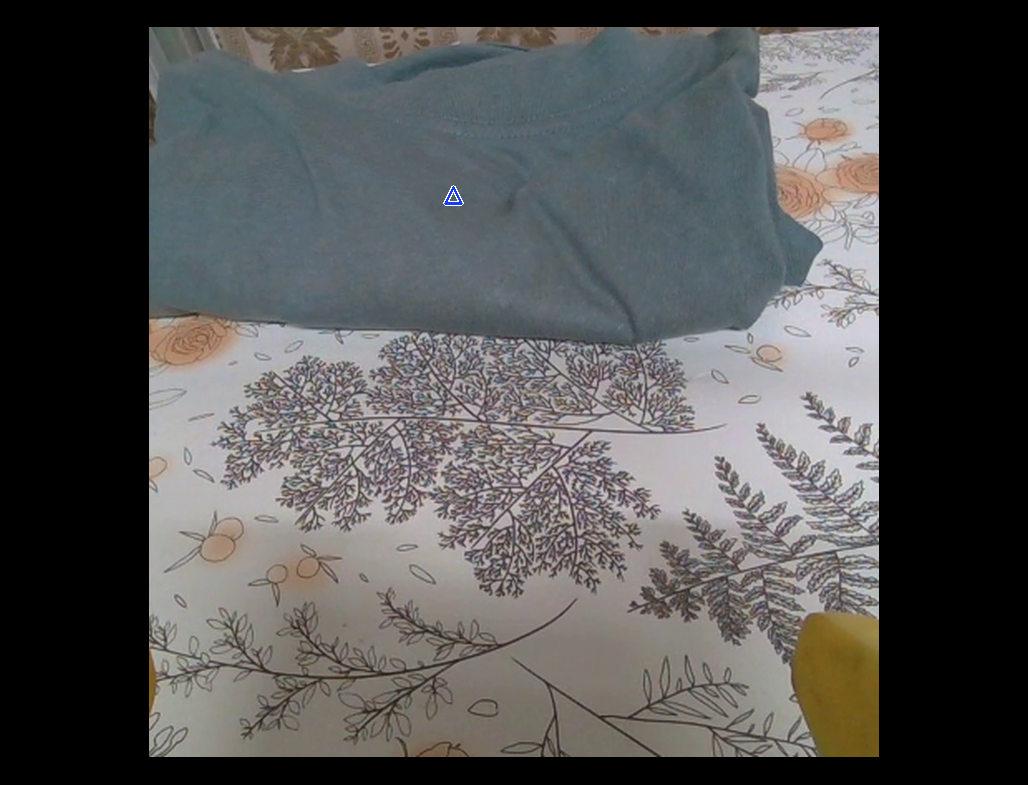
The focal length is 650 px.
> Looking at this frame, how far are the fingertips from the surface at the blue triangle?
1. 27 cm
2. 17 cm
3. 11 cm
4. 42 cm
2.
